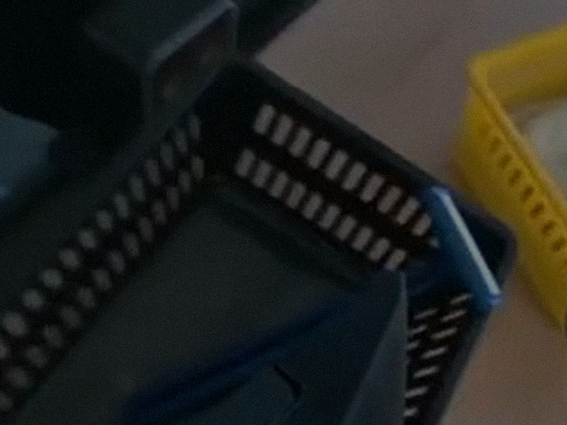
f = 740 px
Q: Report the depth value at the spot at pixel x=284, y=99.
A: about 24.0 cm
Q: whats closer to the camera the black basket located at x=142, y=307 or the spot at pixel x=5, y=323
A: the spot at pixel x=5, y=323
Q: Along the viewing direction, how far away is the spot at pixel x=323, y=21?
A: about 32.0 cm
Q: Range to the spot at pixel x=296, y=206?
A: about 27.0 cm
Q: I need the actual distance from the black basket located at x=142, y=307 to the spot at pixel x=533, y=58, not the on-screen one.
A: about 16.4 cm
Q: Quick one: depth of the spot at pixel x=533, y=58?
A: about 26.7 cm
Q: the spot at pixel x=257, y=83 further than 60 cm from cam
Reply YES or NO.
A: NO
